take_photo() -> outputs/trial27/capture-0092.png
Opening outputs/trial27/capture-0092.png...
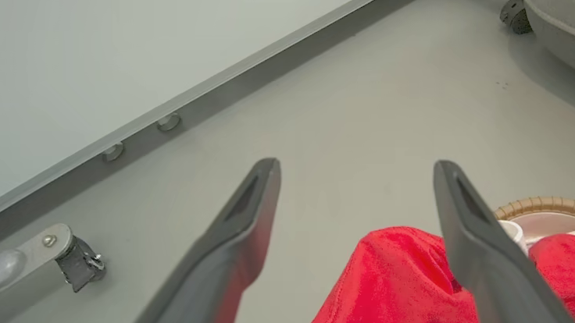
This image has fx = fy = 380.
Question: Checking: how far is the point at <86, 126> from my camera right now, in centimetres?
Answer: 56.2

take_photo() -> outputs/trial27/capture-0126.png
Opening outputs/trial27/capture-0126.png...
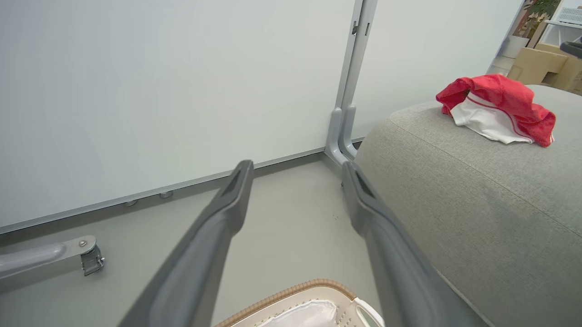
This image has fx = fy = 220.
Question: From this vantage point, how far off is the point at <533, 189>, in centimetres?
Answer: 31.8

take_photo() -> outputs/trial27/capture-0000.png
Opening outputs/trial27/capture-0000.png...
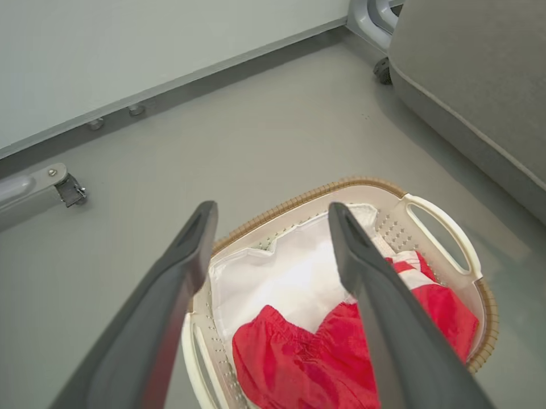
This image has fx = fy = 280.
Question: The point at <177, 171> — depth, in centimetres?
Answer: 57.7

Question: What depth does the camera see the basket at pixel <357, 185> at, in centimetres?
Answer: 36.0

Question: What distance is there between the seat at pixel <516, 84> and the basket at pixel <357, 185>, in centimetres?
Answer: 24.3

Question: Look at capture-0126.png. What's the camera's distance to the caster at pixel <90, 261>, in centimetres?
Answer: 47.3

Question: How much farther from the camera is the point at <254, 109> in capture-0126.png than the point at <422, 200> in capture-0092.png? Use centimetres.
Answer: 17.2

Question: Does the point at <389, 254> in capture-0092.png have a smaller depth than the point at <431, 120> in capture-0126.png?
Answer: Yes.

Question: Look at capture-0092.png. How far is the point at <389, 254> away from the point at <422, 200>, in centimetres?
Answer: 22.7

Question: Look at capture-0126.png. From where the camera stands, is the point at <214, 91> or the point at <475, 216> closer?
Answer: point at <475, 216>

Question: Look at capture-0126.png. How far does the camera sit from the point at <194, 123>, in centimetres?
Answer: 57.2

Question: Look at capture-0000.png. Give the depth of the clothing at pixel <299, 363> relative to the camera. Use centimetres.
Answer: 25.8

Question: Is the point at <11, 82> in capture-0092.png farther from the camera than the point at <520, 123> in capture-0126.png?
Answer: Yes.

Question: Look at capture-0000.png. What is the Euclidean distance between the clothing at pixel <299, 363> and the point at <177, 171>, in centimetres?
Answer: 45.1

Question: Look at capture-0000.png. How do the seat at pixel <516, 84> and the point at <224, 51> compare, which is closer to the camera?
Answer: seat at pixel <516, 84>

